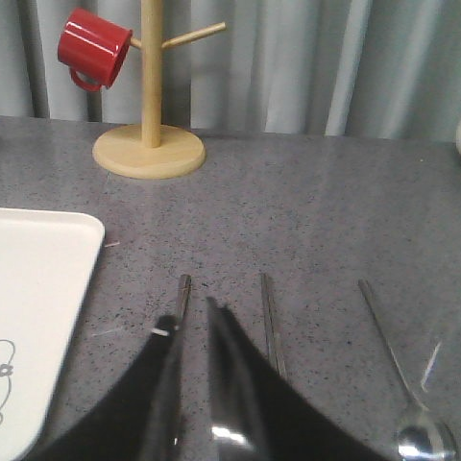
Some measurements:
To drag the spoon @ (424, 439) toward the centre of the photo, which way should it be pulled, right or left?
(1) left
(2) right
1

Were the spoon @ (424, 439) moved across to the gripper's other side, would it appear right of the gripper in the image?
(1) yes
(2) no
2

